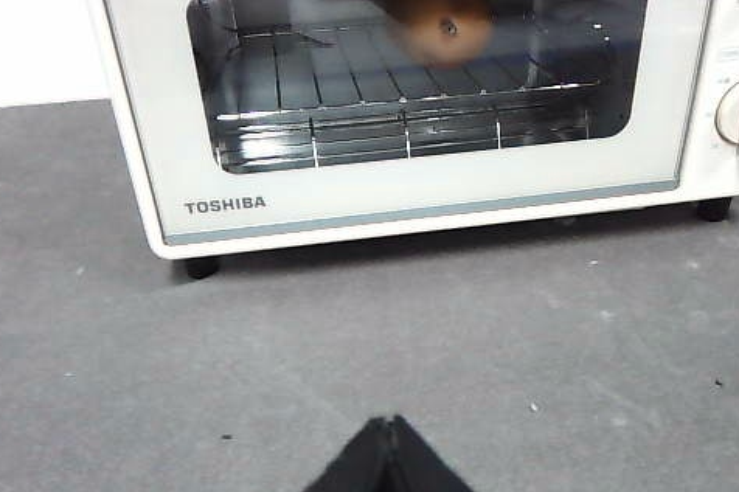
fingertips to the cream-white oven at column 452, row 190, forward component along the approach axis only in inches? A rough figure will do. Reply in plain English. Answer: In the pointing direction, the distance still to close between the jaws and the cream-white oven is 11 inches.
From the wrist camera view, is the cream-white oven on the gripper's left side? Answer: No.
